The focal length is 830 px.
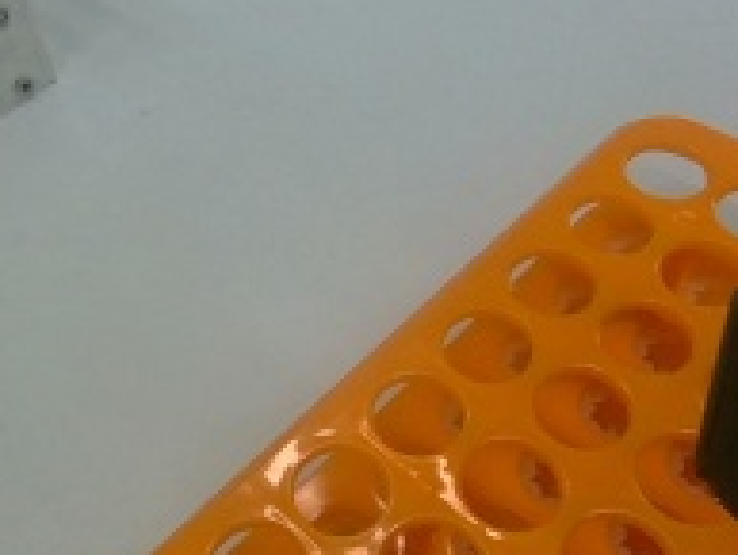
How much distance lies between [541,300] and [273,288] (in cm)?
9.2

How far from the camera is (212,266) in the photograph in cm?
26.2

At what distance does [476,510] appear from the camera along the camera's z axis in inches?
6.22

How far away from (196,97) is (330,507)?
202mm

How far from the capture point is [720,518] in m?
0.158

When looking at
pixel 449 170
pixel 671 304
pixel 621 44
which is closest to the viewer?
pixel 671 304

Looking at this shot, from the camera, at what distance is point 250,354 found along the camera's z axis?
239 millimetres

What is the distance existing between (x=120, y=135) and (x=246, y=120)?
0.156ft

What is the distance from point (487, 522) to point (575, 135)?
17.2cm

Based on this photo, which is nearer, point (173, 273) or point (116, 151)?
point (173, 273)

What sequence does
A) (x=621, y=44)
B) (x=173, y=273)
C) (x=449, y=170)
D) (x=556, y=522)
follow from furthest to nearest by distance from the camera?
(x=621, y=44) → (x=449, y=170) → (x=173, y=273) → (x=556, y=522)

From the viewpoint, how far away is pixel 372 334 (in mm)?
243

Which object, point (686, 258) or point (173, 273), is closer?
point (686, 258)

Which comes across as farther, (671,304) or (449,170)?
(449,170)

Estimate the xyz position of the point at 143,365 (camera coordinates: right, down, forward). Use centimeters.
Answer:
(-6.6, 2.6, 23.7)

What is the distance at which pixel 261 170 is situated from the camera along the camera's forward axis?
0.948ft

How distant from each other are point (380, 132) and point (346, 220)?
4.4 centimetres

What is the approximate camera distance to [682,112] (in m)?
0.301

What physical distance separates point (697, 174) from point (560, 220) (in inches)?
1.67

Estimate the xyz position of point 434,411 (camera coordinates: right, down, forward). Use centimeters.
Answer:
(1.3, 2.8, 17.4)

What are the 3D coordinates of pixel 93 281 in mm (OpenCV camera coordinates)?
(-89, 1, 259)

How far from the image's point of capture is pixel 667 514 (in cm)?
15.8

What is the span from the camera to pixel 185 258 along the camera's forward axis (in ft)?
0.866
